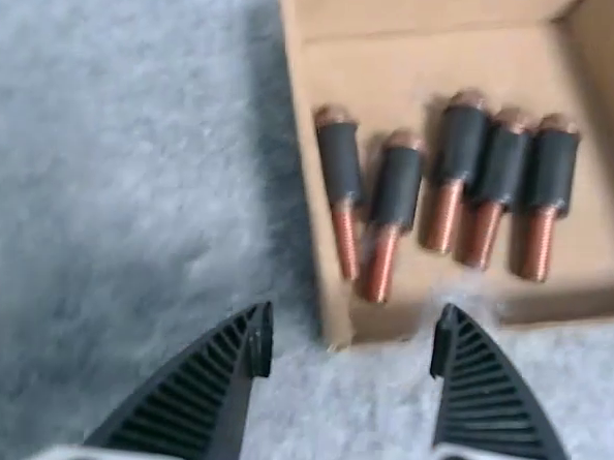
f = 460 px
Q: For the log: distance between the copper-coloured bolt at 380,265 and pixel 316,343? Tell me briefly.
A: It comes to 3.9 cm.
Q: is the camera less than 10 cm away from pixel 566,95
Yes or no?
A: no
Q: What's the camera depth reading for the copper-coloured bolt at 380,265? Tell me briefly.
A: That's 17.8 cm.
